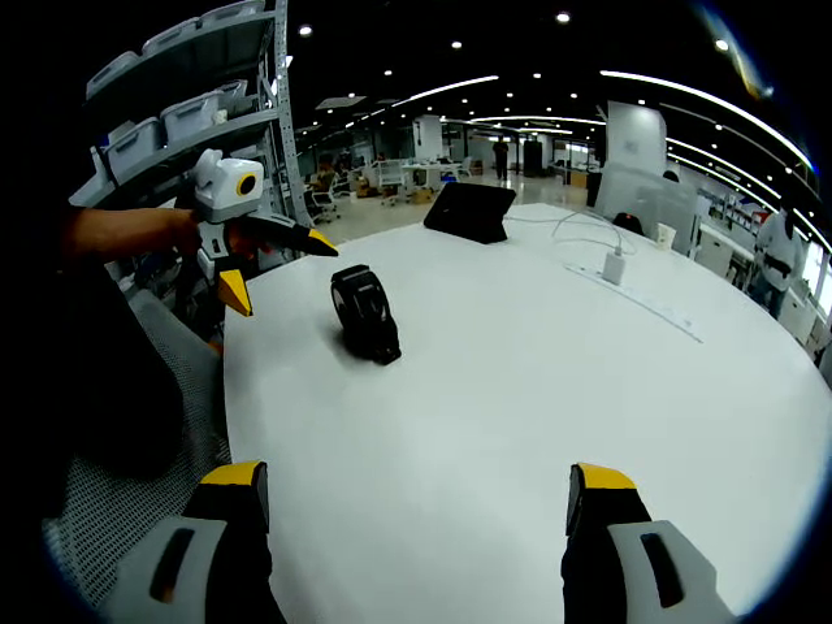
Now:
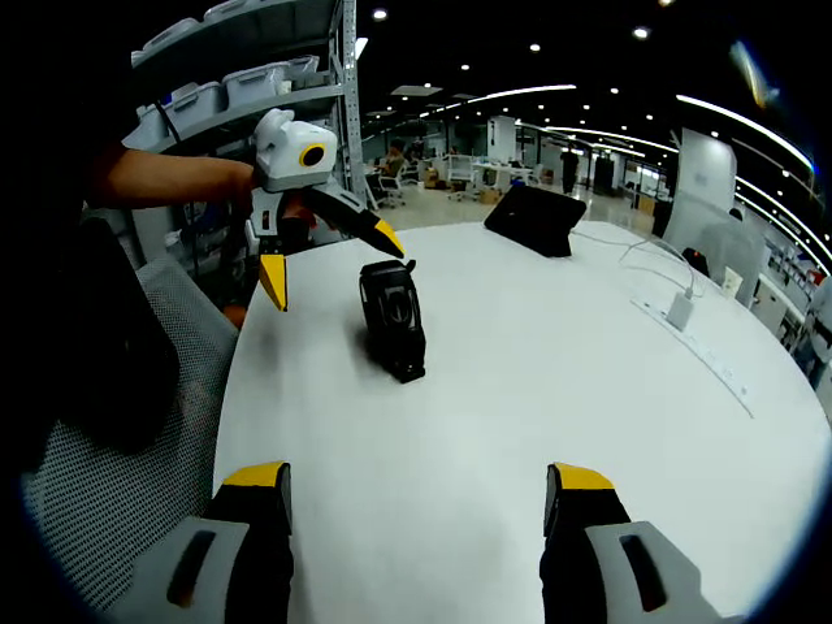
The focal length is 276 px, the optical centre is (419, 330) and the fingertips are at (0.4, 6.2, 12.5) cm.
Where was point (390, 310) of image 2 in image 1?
[366, 304]
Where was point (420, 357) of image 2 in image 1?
[395, 341]
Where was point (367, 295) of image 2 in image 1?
[342, 297]
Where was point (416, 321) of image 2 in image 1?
[386, 312]
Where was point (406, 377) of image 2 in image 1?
[386, 359]
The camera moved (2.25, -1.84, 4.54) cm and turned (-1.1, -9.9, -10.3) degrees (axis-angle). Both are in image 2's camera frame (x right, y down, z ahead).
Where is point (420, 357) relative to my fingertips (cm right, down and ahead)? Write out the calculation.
In image 1: (395, 341)
Lens distortion: small
Corrected for the turn = (395, 341) rotated by (1.1, 9.9, 10.3) degrees = (441, 336)
Shift in x = 441 − 420 = 21 px
Pixels from centre = 441 − 419 = 22 px
Depth = (focal length × move right − pixels from centre × move ahead) ÷ shift = (276 × 2.25 − 22 × 4.54) ÷ 21 = (621 − 99.88) ÷ 21 = 521.12 ÷ 21 = 24.8 cm
Right of the camera = (x − centre x) × depth ÷ focal length = (420 − 419) × 24.8 ÷ 276 = 0.1 cm
Down from the camera = (y − centre y) × depth ÷ focal length = (357 − 330) × 24.8 ÷ 276 = 2.4 cm
Offset = (right, down, depth) − fingertips = (0.1, 2.4, 24.8) − (0.4, 6.2, 12.5) = (-0.3, -3.8, 12.3) cm
Between the fingers? no
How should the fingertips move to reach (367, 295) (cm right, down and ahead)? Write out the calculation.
In image 1: (342, 297)
Lens distortion: small
Corrected for the turn = (342, 297) rotated by (1.1, 9.9, 10.3) degrees = (398, 284)
Shift in x = 398 − 367 = 31 px
Pixels from centre = 398 − 419 = -21 px
Depth = (focal length × move right − pixels from centre × move ahead) ÷ shift = (276 × 2.25 − (-21) × 4.54) ÷ 31 = (621 − (-95.34)) ÷ 31 = 716.34 ÷ 31 = 23.1 cm
Right of the camera = (x − centre x) × depth ÷ focal length = (367 − 419) × 23.1 ÷ 276 = -4.4 cm
Down from the camera = (y − centre y) × depth ÷ focal length = (295 − 330) × 23.1 ÷ 276 = -2.9 cm
Offset = (right, down, depth) − fingertips = (-4.4, -2.9, 23.1) − (0.4, 6.2, 12.5) = (-4.8, -9.1, 10.6) cm
Between the fingers? no
